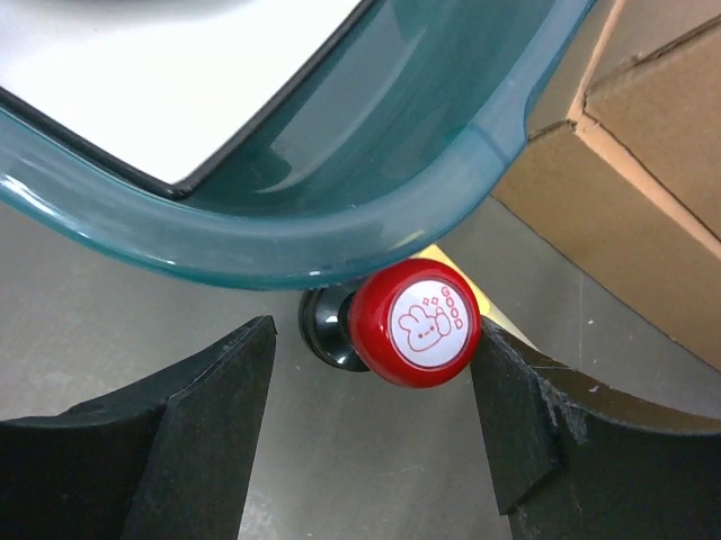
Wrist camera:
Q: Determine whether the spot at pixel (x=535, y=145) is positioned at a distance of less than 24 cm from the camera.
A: Yes.
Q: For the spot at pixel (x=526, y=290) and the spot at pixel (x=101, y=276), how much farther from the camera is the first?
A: Around 6.4 cm.
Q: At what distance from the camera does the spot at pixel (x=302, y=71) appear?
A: Around 13.1 cm.
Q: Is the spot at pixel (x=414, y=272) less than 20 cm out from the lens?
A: Yes.
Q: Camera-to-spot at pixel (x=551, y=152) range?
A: Around 17.1 cm.
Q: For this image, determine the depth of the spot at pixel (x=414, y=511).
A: Around 19.0 cm.
